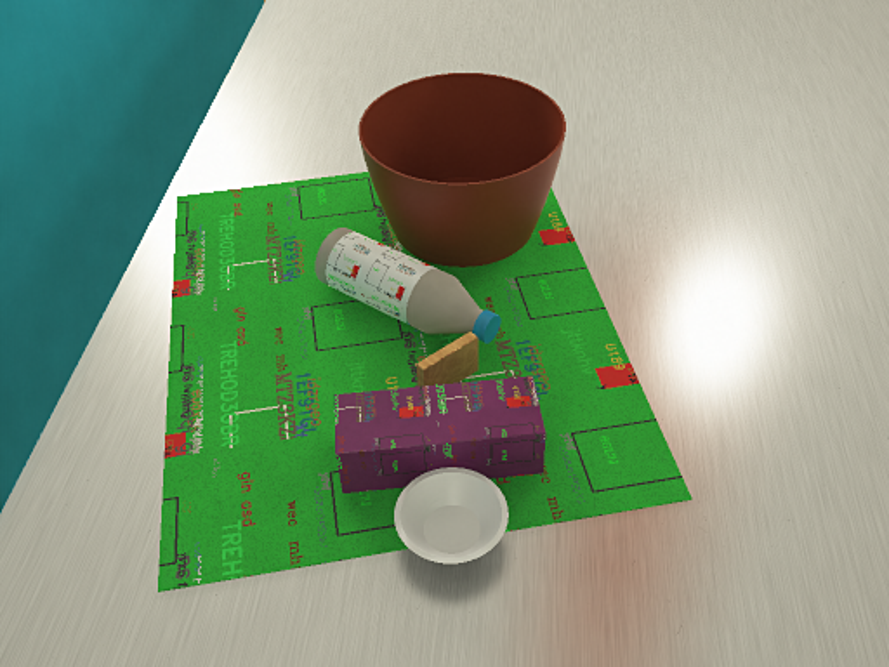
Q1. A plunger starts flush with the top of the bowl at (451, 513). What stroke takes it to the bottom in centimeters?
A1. 2.2

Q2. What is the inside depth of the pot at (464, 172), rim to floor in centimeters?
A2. 12.3

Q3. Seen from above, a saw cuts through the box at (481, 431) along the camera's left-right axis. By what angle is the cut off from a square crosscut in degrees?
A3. 86

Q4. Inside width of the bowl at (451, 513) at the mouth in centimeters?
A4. 8.2

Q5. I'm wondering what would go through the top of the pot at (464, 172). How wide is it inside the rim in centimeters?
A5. 21.4

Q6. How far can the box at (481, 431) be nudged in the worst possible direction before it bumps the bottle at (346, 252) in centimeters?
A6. 7.6

